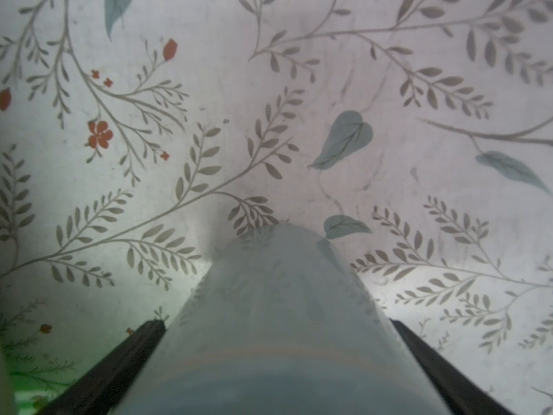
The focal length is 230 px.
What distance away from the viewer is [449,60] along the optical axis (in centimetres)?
10.5

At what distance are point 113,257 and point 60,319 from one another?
0.159 ft

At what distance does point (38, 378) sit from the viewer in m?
0.134

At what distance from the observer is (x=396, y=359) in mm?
84

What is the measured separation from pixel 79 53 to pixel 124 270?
0.100m

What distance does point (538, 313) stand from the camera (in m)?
0.124

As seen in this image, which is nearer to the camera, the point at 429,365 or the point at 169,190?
the point at 429,365

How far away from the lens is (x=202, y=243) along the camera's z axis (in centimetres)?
12.0

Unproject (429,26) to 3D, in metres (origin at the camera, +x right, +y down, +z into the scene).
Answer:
(0.068, -0.075, 0.103)

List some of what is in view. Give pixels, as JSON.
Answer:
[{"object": "pale blue canister", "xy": [273, 280]}]

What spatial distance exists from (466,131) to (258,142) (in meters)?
0.098

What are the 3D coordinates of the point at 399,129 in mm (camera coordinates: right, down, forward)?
(58, -34, 110)

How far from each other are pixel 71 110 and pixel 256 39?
0.310 feet

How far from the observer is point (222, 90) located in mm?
108

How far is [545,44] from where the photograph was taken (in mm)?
103

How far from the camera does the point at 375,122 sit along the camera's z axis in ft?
0.359

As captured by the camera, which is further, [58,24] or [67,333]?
[67,333]

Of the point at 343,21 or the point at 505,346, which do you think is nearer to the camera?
the point at 343,21
